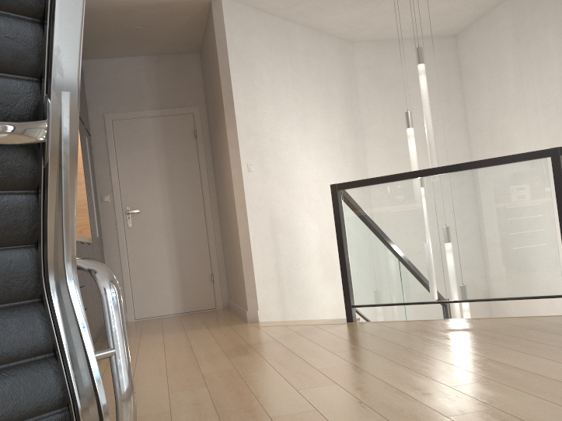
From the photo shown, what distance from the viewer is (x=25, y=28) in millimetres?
680

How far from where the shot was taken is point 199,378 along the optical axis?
3.49 metres

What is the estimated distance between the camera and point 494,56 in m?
7.02

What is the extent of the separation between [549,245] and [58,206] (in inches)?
154

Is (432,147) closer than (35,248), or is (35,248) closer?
(35,248)

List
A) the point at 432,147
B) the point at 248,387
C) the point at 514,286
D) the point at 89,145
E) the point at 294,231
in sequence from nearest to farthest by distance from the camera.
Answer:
the point at 248,387 < the point at 514,286 < the point at 432,147 < the point at 294,231 < the point at 89,145

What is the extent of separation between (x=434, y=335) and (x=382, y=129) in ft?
13.1

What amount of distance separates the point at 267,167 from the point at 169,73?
6.33ft

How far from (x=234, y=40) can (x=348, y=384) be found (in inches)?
144

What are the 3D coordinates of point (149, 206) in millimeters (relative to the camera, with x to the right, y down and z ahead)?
(-1347, -43, 7088)

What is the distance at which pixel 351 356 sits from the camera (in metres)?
3.58

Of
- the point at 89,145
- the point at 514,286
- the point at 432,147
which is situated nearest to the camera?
the point at 514,286

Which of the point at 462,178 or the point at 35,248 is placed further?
the point at 462,178

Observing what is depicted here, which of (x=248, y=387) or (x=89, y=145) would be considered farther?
(x=89, y=145)

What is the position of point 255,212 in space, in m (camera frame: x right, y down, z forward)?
(-0.21, 0.02, 5.75)

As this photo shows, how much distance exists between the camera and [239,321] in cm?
580

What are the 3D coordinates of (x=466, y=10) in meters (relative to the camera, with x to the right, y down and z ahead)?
(1.85, -2.00, 6.91)

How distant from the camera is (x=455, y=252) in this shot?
4.49 meters

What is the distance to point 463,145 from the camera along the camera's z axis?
7.75m

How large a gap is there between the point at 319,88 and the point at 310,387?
14.4 feet

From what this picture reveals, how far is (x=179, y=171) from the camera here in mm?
7165

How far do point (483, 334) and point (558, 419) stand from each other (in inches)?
66.5

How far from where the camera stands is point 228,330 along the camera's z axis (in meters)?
5.31
